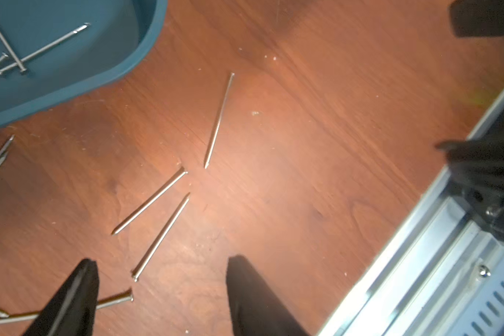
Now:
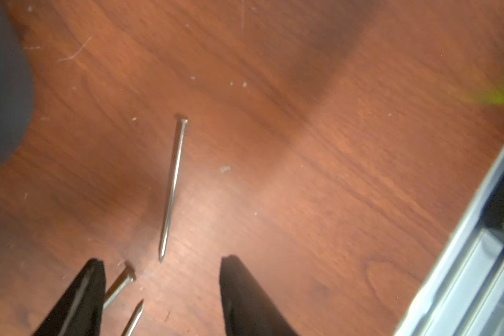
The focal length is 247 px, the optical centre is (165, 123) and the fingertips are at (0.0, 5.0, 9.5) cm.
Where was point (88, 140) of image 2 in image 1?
[169, 77]
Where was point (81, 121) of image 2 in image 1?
[166, 65]
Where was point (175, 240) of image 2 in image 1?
[216, 156]
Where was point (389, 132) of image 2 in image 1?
[376, 109]
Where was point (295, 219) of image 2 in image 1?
[301, 158]
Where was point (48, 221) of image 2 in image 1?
[137, 125]
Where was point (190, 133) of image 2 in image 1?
[235, 84]
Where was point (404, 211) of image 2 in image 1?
[385, 169]
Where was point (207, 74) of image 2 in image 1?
[249, 48]
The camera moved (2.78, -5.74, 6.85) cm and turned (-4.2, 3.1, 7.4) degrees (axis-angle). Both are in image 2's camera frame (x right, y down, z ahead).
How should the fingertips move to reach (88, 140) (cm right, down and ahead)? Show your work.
Same point in image 1: (169, 77)
Lens distortion: small
Without the rotation = (169, 77) rotated by (4.2, -3.1, -7.4) degrees = (148, 59)
Shift in y = 59 − 140 = -81 px
Pixels from centre = 59 − 123 = -64 px
Depth = (focal length × move down − pixels from centre × move ahead) / shift = (247 × (-5.74) − (-64) × 6.85) / (-81) = (-1417.78 − (-438.4)) / (-81) = -979.38 / (-81) = 12.1 cm
Right of the camera = (x − centre x) × depth / focal length = (88 − 165) × 12.1 / 247 = -3.8 cm
Down from the camera = (y − centre y) × depth / focal length = (140 − 123) × 12.1 / 247 = 0.8 cm
Offset = (right, down, depth) − fingertips = (-3.8, 0.8, 12.1) − (0.0, 5.0, 9.5) = (-3.8, -4.2, 2.6) cm
Between the fingers? no
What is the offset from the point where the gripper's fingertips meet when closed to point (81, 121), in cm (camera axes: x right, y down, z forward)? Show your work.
Same point in image 1: (166, 65)
Lens distortion: small
Without the rotation = (166, 65) rotated by (4.2, -3.1, -7.4) degrees = (144, 47)
Shift in y = 47 − 121 = -74 px
Pixels from centre = 47 − 123 = -76 px
Depth = (focal length × move down − pixels from centre × move ahead) / shift = (247 × (-5.74) − (-76) × 6.85) / (-74) = (-1417.78 − (-520.6)) / (-74) = -897.18 / (-74) = 12.1 cm
Right of the camera = (x − centre x) × depth / focal length = (81 − 165) × 12.1 / 247 = -4.1 cm
Down from the camera = (y − centre y) × depth / focal length = (121 − 123) × 12.1 / 247 = -0.1 cm
Offset = (right, down, depth) − fingertips = (-4.1, -0.1, 12.1) − (0.0, 5.0, 9.5) = (-4.1, -5.1, 2.6) cm
Between the fingers? no
